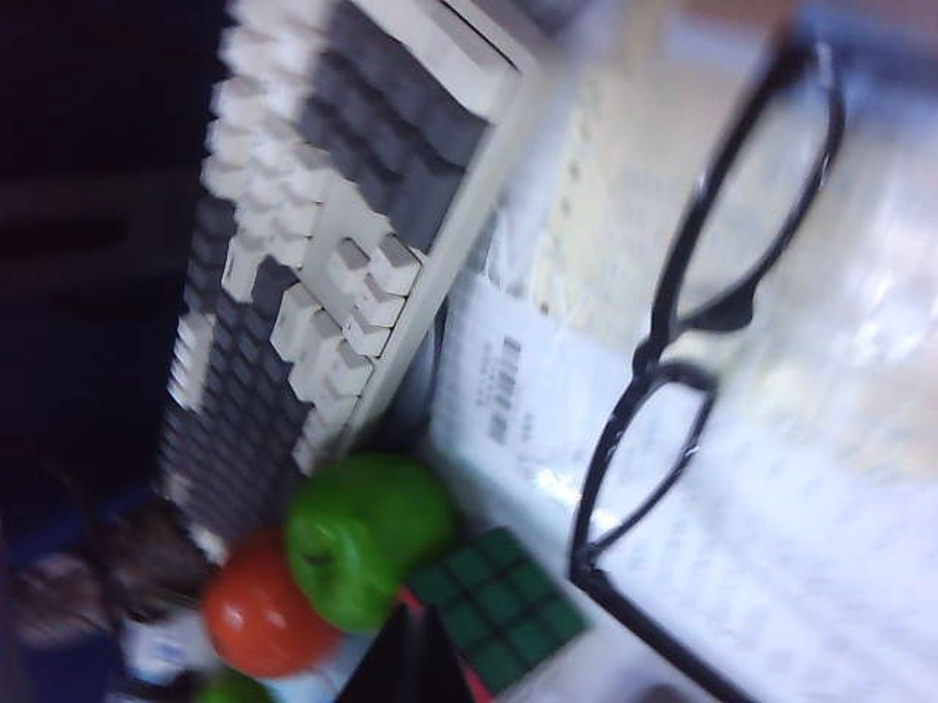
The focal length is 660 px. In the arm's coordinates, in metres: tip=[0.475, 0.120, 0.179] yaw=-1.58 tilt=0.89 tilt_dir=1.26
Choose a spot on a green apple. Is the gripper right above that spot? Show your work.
Green apple: pixel (368, 535)
Going straight down, the gripper lands at: (824, 398)
Error right in the picture ≈ -0.149 m
Error up in the picture ≈ -0.098 m
Picture right, in the arm's axes = (cos(yaw), sin(yaw)) = (cos(-1.58), sin(-1.58)) = (-0.009, -1.000)
Picture up, in the arm's axes = (-sin(yaw), cos(yaw)) = (1.000, -0.009)
Move = error right × picture right + error up × picture up = -0.149 × (-0.009, -1.000) + (-0.098) × (1.000, -0.009) = (-0.097, 0.150) m
Goal = tip + move = (0.475, 0.120) + (-0.097, 0.150) = (0.378, 0.270) m
Length of the move = √((-0.097)² + 0.150²) = 0.179 m
Lined up (within 0.02 m)? 0.179 ≥ 0.02, so no
